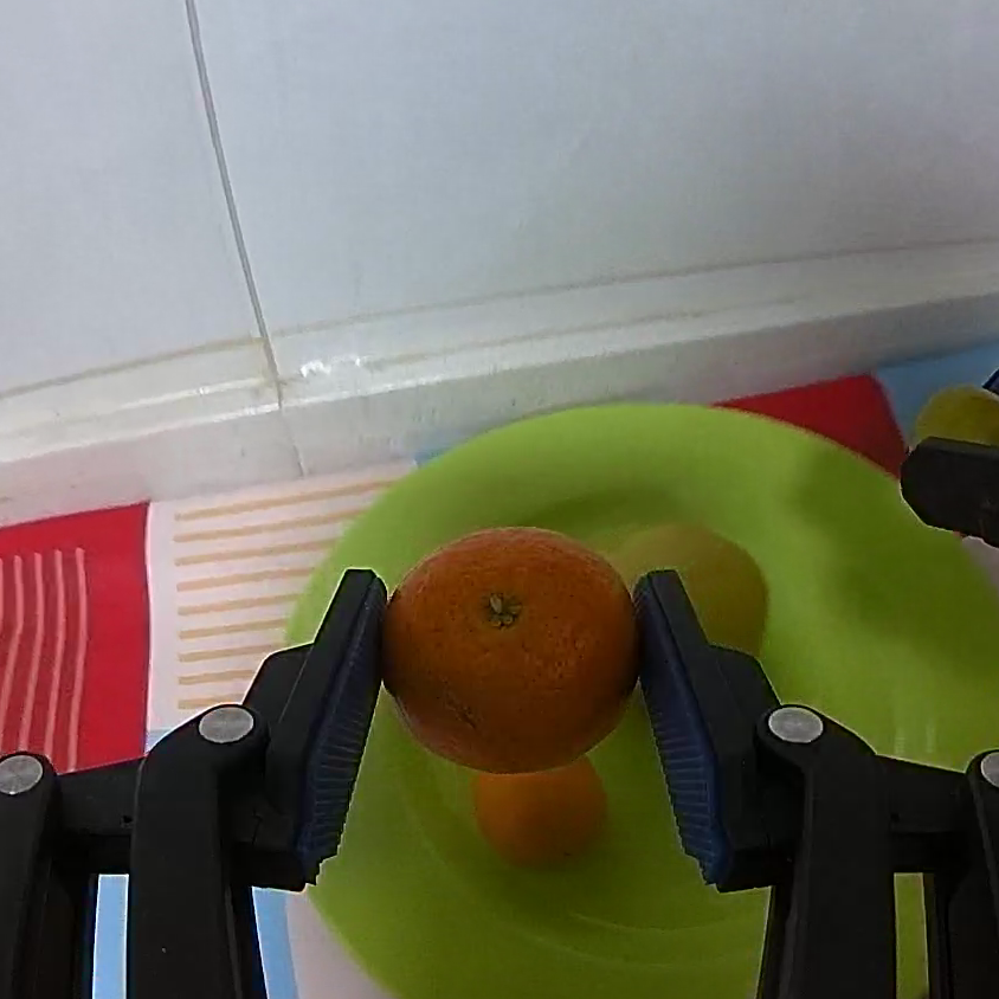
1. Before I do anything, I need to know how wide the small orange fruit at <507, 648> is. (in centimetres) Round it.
about 4 cm
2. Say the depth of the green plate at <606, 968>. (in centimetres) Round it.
about 13 cm
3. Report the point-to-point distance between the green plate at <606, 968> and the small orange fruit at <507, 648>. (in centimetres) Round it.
about 11 cm
